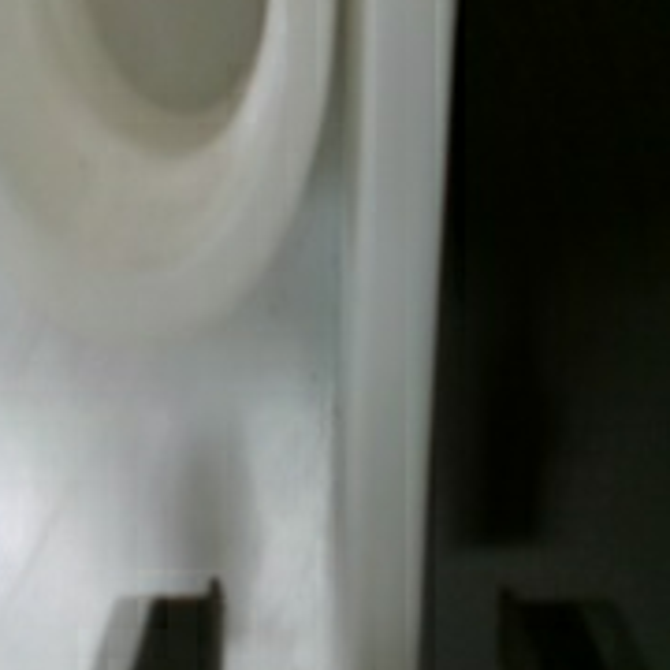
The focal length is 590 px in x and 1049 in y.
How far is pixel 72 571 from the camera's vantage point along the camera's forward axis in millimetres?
105

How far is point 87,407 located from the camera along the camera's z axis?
0.098 metres

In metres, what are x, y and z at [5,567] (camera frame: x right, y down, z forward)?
(-0.059, 0.023, 0.104)

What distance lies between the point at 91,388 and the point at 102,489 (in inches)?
0.43

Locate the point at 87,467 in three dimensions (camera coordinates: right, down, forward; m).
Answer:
(-0.042, 0.013, 0.100)

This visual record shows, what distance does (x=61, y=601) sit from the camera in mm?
106

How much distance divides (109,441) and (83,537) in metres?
0.012

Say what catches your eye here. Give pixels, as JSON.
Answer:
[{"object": "black table", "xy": [608, 288]}, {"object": "round socket", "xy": [161, 65]}]

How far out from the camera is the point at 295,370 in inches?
3.86

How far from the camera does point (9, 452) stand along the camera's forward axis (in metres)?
0.099

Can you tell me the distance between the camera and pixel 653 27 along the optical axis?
0.087 m

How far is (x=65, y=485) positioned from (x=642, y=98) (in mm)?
100

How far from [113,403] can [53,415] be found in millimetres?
10

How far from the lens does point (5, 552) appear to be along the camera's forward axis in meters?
0.103

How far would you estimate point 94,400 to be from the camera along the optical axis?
0.098 metres
